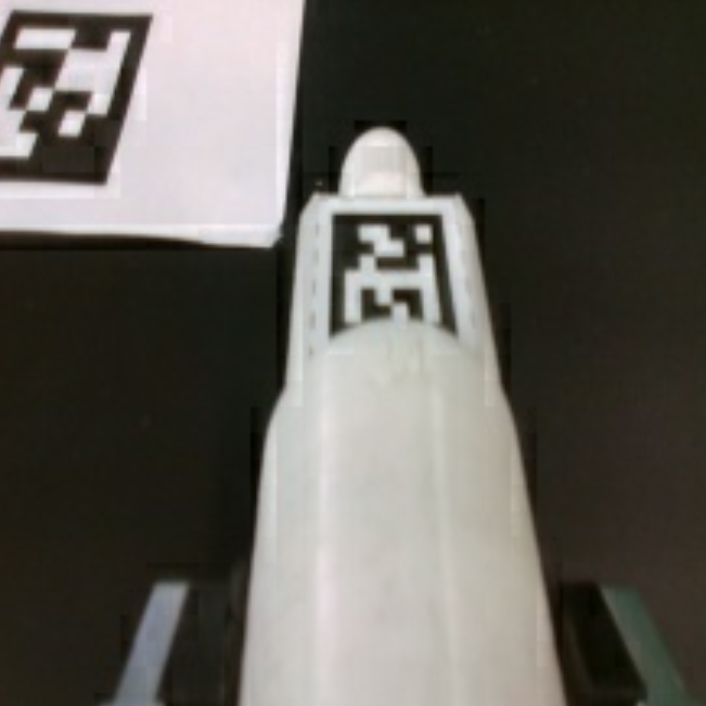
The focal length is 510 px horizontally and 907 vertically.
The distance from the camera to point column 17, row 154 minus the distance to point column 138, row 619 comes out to 45 millimeters.
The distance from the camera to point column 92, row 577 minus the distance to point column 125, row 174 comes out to -40 millimeters.
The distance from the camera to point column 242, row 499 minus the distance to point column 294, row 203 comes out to -31 millimeters.
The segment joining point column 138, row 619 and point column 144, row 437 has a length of 24 millimeters.
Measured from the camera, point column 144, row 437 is 115 millimeters away.
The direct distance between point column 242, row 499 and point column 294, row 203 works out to 52 millimeters.
